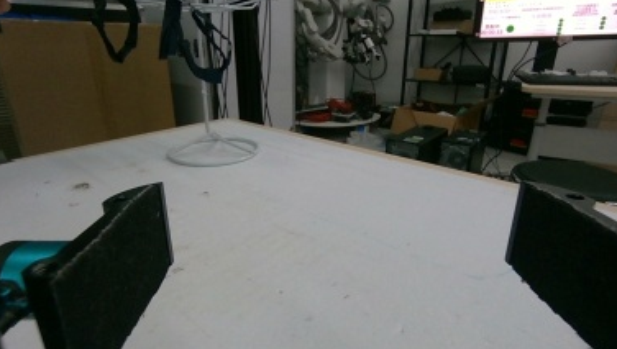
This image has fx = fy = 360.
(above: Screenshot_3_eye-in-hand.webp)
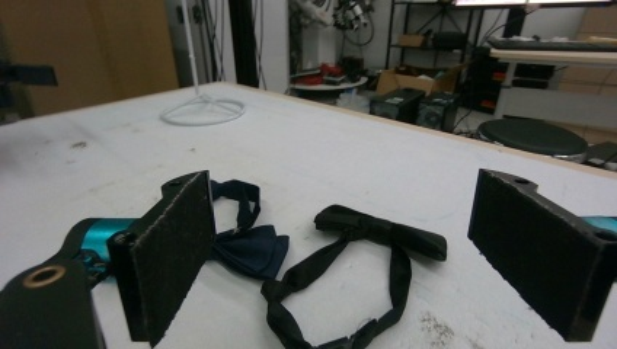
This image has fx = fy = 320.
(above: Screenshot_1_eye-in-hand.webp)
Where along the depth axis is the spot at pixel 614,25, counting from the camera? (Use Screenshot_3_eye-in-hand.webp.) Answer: It's roughly 1.35 m from the lens.
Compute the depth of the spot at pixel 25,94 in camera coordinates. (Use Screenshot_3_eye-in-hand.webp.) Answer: I'd say 1.53 m.
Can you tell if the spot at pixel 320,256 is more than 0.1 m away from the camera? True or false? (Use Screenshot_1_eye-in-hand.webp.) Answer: True.
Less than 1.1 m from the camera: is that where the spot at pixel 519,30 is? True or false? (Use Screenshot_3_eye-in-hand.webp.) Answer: False.
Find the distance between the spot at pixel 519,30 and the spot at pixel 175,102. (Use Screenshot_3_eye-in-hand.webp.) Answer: Roughly 1.94 m in a straight line.
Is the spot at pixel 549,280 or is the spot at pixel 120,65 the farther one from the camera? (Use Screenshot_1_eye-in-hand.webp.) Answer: The spot at pixel 120,65 is the more distant one.
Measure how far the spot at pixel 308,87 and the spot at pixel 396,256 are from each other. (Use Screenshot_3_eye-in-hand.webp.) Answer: About 3.03 m.
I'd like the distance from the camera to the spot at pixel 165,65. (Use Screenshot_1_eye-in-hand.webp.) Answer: Its depth is about 1.85 m.
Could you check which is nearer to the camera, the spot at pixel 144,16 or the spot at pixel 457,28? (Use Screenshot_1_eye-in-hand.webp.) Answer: The spot at pixel 144,16 is nearer.
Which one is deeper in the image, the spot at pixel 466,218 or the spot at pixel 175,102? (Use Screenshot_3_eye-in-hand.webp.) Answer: The spot at pixel 175,102 is the more distant one.
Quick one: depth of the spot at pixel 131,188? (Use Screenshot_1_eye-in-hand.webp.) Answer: Roughly 0.31 m from the viewpoint.
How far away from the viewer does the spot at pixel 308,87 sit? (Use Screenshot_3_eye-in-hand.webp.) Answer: The camera is 3.20 m from the spot at pixel 308,87.
